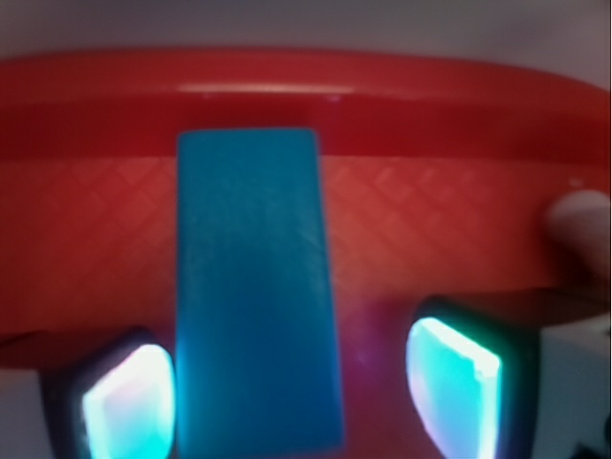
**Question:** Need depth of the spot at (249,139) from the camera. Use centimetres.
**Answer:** 6.2 cm

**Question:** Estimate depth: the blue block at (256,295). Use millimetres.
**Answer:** 57 mm

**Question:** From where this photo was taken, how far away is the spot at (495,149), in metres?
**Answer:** 0.075 m

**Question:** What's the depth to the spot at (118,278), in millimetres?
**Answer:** 66 mm

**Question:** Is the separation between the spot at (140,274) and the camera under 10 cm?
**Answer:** yes

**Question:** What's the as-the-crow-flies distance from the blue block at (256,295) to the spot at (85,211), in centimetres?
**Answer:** 4.4 cm

